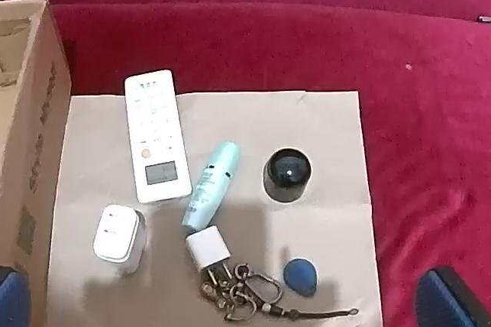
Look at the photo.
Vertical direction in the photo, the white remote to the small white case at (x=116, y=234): down.
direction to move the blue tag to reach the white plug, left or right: left
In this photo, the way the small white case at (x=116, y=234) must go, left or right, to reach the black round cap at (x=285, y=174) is right.
